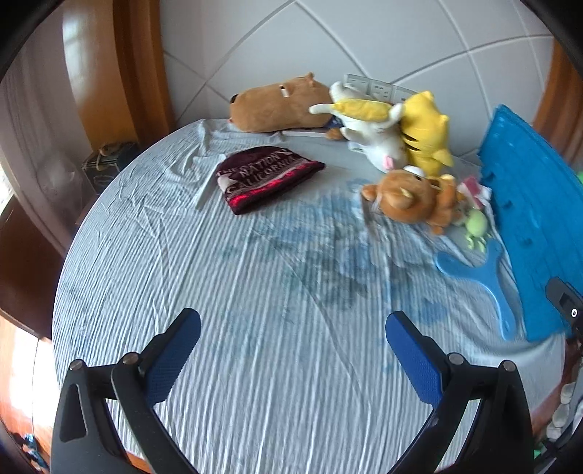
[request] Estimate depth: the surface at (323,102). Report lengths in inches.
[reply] Relative to the camera, the surface at (323,102) sits at a depth of 19.0 inches.
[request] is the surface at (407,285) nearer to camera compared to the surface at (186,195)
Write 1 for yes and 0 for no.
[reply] 1
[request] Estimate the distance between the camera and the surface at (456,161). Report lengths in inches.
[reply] From the lens, the surface at (456,161) is about 24.1 inches away.
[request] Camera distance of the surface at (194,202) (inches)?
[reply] The distance between the camera and the surface at (194,202) comes out to 15.9 inches.
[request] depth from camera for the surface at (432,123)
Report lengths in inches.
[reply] The distance between the camera and the surface at (432,123) comes out to 13.2 inches.
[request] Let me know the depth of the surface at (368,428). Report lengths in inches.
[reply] The depth at the surface at (368,428) is 7.9 inches.
